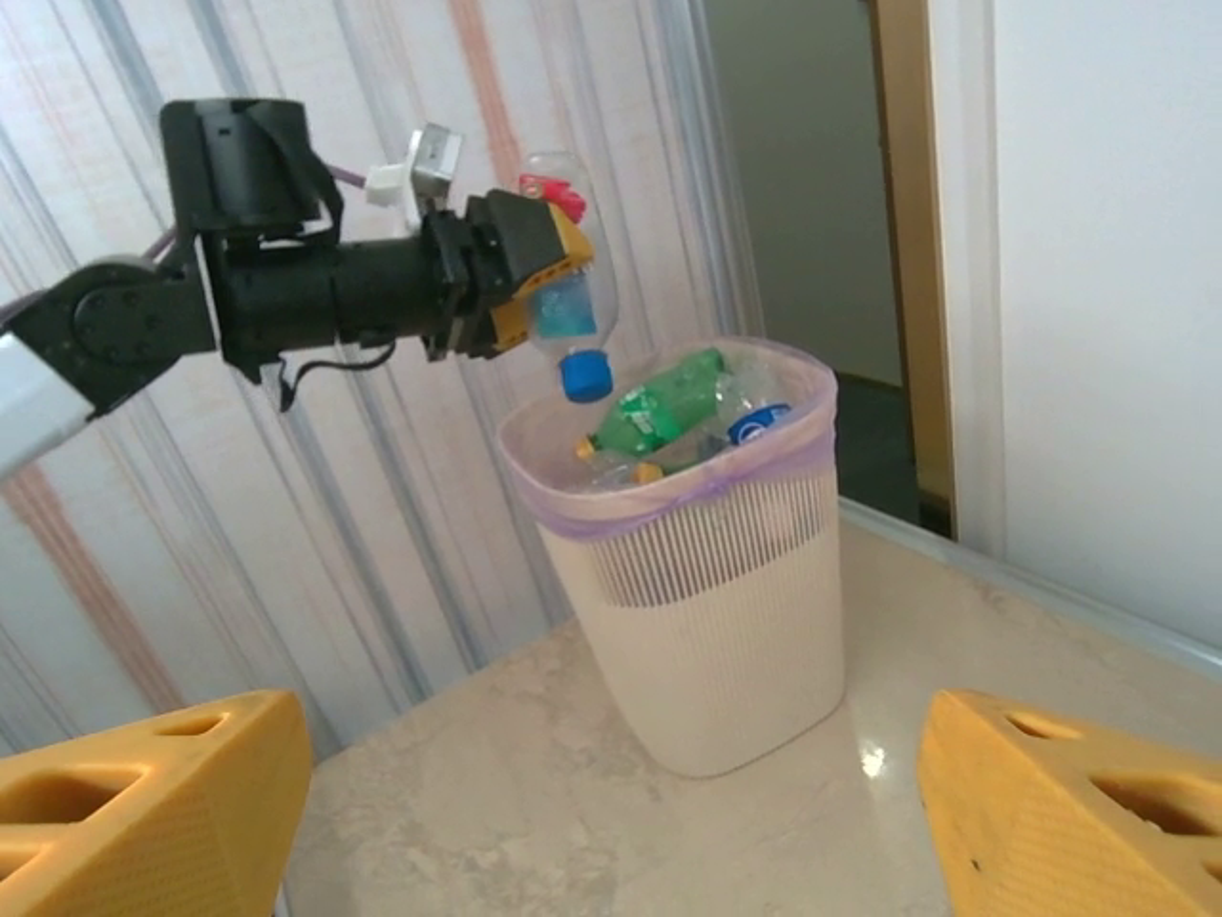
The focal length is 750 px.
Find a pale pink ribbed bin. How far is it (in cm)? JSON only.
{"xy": [697, 574], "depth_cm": 53.5}
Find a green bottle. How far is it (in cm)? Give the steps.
Location: (676, 400)
Edge pixels: (582, 457), (725, 371)
Apparent size = sqrt((725 - 582)**2 + (457 - 371)**2) = 167 px
Physical size ~ 15.2 cm
Distance = focal length * physical size / apparent size = 750 * 15.2 / 167 = 68.3 cm
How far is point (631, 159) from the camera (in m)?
0.855
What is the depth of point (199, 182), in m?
0.358
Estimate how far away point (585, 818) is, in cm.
63.8
